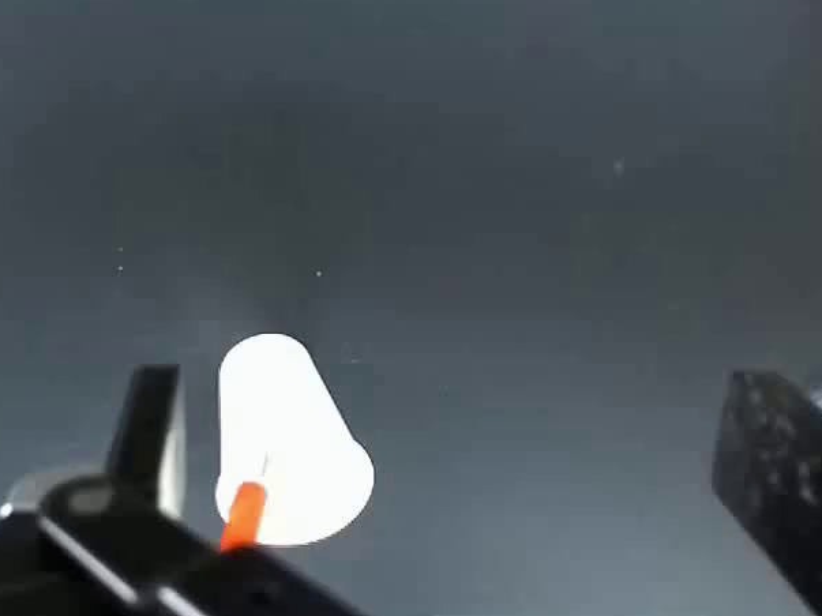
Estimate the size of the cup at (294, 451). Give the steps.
Actual size ≈ 12.7 cm
Endpoints: (294, 340), (294, 545)
Size in the image = 545 - 340 = 205 px
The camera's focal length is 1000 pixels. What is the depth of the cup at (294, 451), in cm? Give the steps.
Depth = focal length * actual size / size in the image = 1000 * 12.7 / 205 = 62.0 cm
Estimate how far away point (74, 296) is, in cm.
59.8
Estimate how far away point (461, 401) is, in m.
0.699
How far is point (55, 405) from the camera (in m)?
0.642
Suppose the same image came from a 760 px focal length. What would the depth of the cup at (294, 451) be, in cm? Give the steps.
Depth = focal length * actual size / size in the image = 760 * 12.7 / 205 = 47.1 cm
